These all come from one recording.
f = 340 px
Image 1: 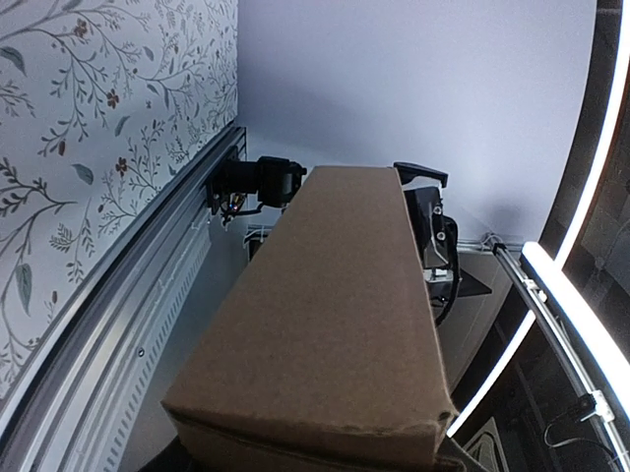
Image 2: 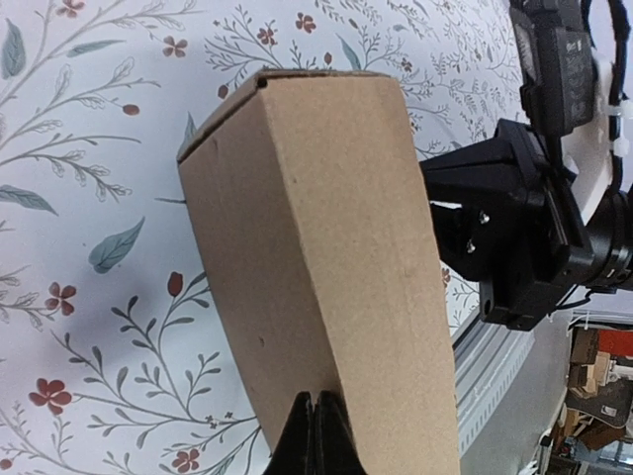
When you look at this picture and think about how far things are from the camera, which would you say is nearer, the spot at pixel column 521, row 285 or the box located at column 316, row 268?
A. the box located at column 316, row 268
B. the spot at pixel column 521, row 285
A
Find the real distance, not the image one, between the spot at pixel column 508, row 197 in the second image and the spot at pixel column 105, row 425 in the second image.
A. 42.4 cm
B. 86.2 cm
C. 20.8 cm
C
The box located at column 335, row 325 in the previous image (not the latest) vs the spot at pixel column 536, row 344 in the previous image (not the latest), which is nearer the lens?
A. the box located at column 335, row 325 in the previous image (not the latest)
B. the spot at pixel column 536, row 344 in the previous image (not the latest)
A
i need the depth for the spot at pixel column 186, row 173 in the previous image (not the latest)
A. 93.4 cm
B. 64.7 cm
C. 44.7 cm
C
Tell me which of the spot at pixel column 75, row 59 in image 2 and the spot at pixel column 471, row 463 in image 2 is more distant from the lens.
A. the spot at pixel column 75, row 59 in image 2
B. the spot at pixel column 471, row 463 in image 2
B
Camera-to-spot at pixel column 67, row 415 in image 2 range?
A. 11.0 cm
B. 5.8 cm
A
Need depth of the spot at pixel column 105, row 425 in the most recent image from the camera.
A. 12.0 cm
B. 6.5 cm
A
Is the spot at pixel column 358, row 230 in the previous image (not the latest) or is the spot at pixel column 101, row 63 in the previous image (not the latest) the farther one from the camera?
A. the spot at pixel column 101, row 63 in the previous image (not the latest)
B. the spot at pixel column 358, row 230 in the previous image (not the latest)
A
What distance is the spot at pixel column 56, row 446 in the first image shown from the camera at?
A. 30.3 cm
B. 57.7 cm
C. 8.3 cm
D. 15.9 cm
D
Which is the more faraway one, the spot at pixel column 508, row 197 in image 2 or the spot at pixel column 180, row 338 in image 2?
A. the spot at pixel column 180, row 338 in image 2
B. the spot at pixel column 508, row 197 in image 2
A
